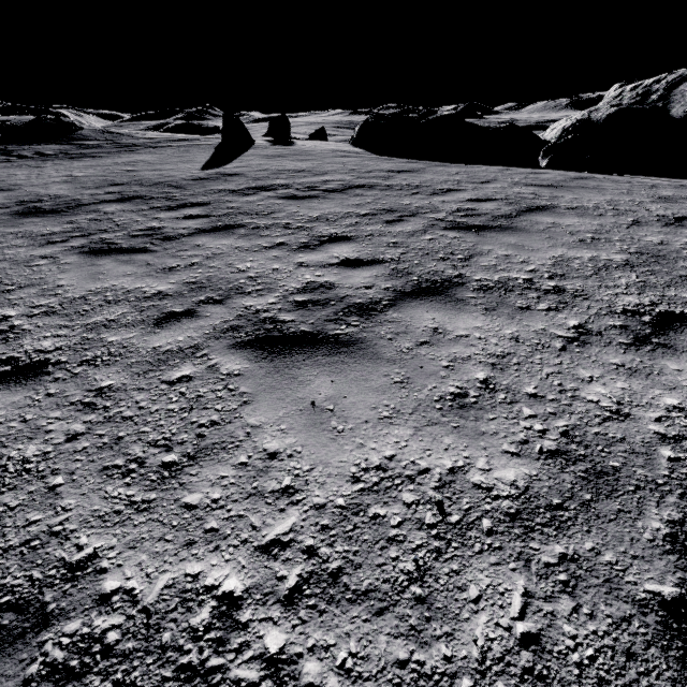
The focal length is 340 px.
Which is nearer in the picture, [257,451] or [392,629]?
[392,629]

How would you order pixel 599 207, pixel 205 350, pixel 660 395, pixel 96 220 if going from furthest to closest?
1. pixel 96 220
2. pixel 599 207
3. pixel 205 350
4. pixel 660 395

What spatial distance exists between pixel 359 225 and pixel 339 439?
15.2ft

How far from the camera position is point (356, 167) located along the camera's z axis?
1102 centimetres

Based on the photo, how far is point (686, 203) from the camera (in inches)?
269

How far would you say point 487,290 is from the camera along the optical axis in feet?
12.6

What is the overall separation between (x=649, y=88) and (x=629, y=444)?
2353 centimetres

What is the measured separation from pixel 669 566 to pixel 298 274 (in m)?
3.95

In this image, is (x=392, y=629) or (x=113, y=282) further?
(x=113, y=282)

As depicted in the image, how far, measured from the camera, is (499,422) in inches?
88.7

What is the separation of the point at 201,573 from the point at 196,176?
449 inches

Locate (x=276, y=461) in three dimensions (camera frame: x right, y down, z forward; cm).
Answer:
(-41, 71, 208)

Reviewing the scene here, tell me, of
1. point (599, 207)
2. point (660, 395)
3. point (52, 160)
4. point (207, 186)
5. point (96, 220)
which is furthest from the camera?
point (52, 160)

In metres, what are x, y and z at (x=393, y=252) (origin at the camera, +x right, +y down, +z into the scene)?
(0.71, -1.28, 4.86)

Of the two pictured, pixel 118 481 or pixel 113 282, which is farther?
pixel 113 282

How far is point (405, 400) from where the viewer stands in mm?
2451

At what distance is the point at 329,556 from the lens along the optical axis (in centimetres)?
162

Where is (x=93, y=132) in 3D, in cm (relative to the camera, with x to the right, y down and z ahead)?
(-1550, -1310, 2133)

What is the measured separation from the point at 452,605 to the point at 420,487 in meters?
0.55

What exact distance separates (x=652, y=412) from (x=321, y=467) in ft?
7.24

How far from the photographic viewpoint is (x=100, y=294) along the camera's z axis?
410 centimetres

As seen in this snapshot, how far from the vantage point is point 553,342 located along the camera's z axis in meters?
2.97

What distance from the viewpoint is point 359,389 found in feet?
8.44
